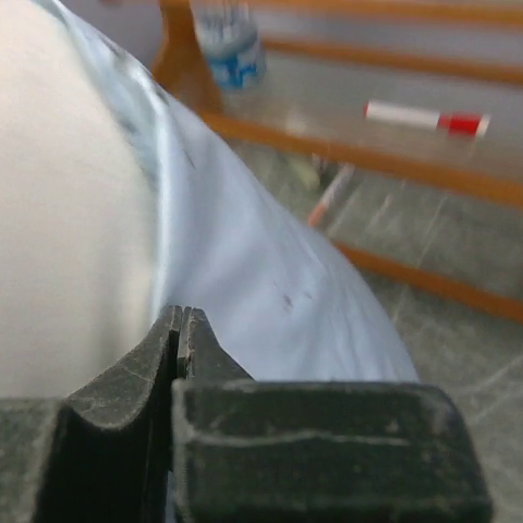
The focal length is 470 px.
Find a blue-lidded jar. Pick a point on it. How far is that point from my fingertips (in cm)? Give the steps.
Where the fingertips would meet: at (185, 318), depth ≈ 14.9 cm
Blue-lidded jar: at (224, 24), depth ≈ 48.4 cm
Ahead = object depth - fingertip depth = 48.4 - 14.9 = 33.5 cm
Right of the fingertips ≈ 2.8 cm
Down from the fingertips ≈ -26.0 cm
Straight-line distance = √(ahead² + right² + down²) = √(33.5² + 2.8² + (-26.0)²) = 42.5 cm
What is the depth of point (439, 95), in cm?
45.7
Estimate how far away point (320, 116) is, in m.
0.493
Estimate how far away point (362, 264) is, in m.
0.557
